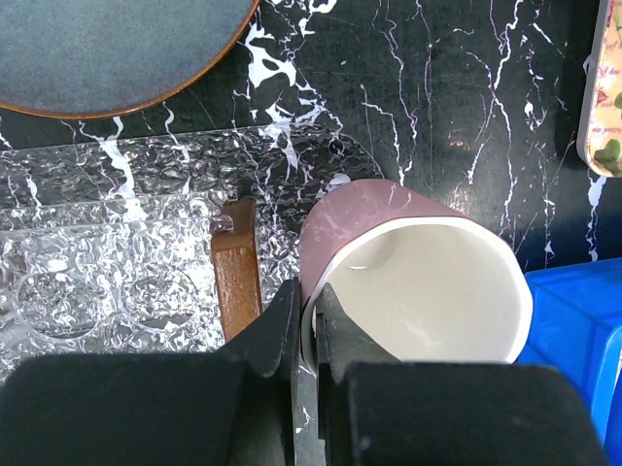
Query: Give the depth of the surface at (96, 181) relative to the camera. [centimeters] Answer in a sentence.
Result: The camera is 22.3 cm from the surface at (96, 181).
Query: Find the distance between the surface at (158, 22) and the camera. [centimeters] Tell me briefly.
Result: About 19.4 cm from the camera.
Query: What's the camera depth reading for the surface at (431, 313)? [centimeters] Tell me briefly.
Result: 18.4 cm or so.
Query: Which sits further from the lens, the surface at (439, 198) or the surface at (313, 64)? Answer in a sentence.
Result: It's the surface at (439, 198).
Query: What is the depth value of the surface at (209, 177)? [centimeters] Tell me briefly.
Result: About 23.1 cm from the camera.
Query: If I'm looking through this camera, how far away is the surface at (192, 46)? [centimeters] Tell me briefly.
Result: Roughly 19.2 cm from the viewpoint.
